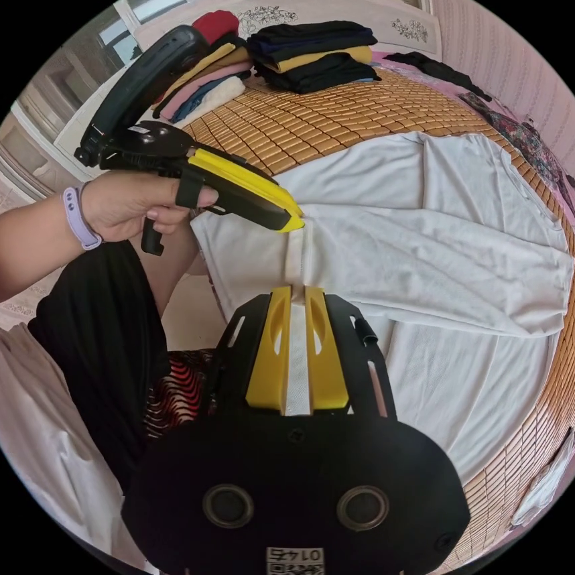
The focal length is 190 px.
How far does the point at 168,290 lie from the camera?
0.975 ft

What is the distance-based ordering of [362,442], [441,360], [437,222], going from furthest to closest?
[437,222] > [441,360] > [362,442]

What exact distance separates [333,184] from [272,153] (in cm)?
13.3

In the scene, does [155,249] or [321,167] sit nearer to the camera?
[155,249]

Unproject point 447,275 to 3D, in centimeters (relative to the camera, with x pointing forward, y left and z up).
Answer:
(16.6, -18.0, 1.3)

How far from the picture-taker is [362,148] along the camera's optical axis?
232 millimetres

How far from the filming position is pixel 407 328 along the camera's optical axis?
16.3cm

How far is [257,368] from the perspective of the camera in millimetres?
70

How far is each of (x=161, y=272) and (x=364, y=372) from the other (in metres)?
0.315

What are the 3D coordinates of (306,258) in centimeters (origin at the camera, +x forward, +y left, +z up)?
(19.8, -2.0, 3.1)

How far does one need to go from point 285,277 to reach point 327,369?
0.136m

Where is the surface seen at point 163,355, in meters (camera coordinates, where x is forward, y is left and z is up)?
(0.279, 0.219, -0.118)

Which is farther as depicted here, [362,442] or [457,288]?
[457,288]

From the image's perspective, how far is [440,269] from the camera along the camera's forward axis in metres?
0.169

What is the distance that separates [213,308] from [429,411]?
2.972 feet

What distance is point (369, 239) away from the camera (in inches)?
7.69

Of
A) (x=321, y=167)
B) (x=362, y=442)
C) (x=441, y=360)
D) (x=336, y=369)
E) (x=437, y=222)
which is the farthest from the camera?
(x=321, y=167)

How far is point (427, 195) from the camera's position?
0.639 ft

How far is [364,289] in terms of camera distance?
182 mm

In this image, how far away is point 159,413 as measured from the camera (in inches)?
9.30

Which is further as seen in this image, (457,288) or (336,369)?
(457,288)

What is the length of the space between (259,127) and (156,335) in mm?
439

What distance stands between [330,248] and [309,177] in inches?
4.44
